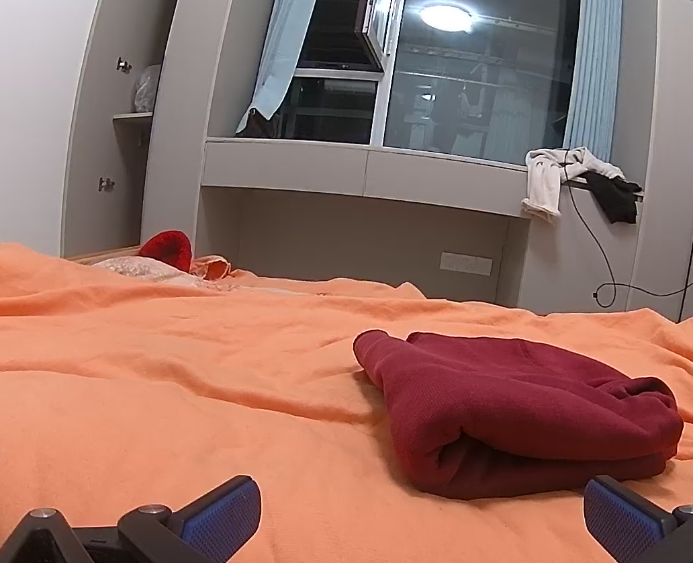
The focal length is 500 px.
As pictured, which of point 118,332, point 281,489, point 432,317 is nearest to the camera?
point 281,489

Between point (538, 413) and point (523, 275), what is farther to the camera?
point (523, 275)

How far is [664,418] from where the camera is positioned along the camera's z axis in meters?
0.282

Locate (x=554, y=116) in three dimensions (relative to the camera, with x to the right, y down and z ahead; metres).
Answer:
(1.148, -0.987, 2.616)

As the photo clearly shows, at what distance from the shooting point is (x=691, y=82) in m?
1.685

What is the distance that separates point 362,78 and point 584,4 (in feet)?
4.077

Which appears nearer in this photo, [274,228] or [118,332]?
[118,332]

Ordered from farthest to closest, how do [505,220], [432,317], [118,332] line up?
[505,220]
[432,317]
[118,332]

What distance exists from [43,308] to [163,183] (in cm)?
161.3

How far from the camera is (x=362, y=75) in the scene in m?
2.548

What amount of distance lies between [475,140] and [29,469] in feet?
9.067

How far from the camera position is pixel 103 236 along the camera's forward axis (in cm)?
218.7

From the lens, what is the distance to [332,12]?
8.319 ft

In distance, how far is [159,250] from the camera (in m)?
1.393

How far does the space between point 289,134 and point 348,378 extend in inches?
97.85

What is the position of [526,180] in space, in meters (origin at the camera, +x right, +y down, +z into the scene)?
(0.687, -0.413, 1.862)

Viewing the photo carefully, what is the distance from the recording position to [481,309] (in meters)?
0.790

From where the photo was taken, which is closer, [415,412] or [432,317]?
[415,412]

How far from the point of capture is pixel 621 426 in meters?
0.257

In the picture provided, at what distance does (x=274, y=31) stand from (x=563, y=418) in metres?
2.508

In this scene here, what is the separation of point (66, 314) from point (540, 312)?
174.5 cm

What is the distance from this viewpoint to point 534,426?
26.0 cm

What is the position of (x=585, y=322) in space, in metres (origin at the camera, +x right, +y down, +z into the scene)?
(0.386, 0.059, 0.752)
